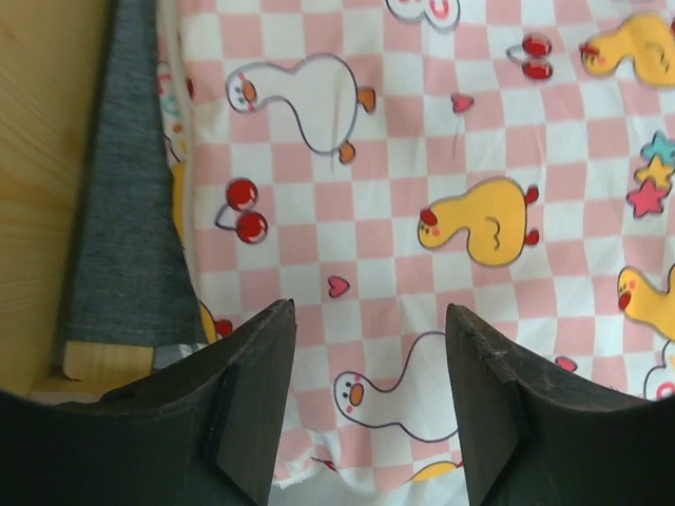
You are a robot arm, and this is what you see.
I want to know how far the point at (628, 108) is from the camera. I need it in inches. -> 7.4 inches
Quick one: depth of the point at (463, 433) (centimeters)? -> 11.4 centimeters
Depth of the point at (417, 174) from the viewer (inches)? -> 7.2 inches
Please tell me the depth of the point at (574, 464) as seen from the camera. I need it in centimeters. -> 5.3 centimeters
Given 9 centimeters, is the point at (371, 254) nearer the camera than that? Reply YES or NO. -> NO
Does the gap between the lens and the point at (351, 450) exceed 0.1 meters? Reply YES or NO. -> YES
